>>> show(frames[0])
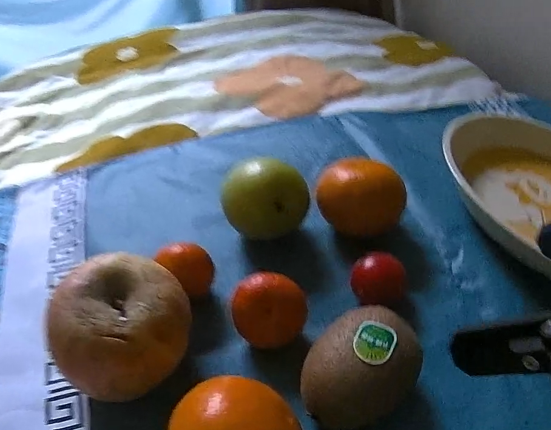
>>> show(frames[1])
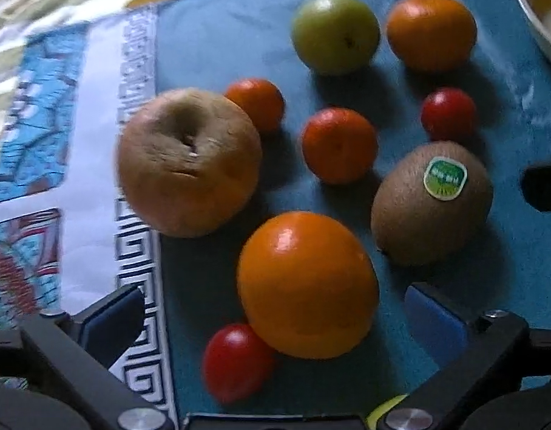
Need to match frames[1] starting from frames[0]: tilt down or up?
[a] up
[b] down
[b]
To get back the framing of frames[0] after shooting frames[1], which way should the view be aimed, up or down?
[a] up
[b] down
[a]
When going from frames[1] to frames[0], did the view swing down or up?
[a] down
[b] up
[b]
